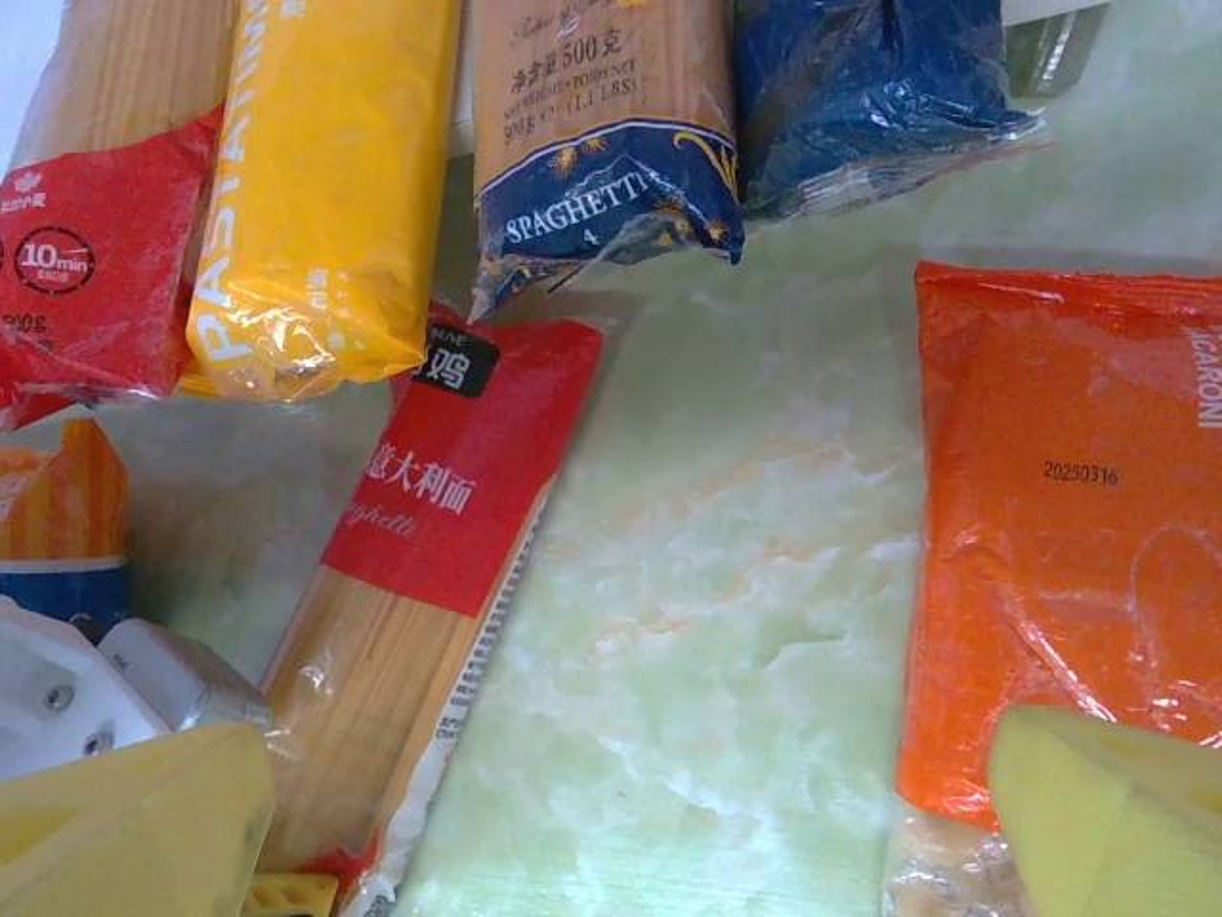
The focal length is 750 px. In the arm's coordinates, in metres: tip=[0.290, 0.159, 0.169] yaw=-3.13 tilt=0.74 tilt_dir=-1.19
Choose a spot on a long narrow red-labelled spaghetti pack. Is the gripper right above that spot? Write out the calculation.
Long narrow red-labelled spaghetti pack: pixel (449, 497)
Where the gripper would land: (786, 684)
Error right in the picture ≈ -0.104 m
Error up in the picture ≈ 0.064 m
Picture right, in the arm's axes = (cos(yaw), sin(yaw)) = (cos(-3.13), sin(-3.13)) = (-1.000, -0.012)
Picture up, in the arm's axes = (-sin(yaw), cos(yaw)) = (0.012, -1.000)
Move = error right · picture right + error up · picture up = -0.104 · (-1.000, -0.012) + 0.064 · (0.012, -1.000) = (0.105, -0.063) m
Goal = tip + move = (0.290, 0.159) + (0.105, -0.063) = (0.395, 0.096) m
Distance to move = √(0.105² + (-0.063)²) = 0.122 m
Lined up (within 0.02 m)? 0.122 ≥ 0.02, so no
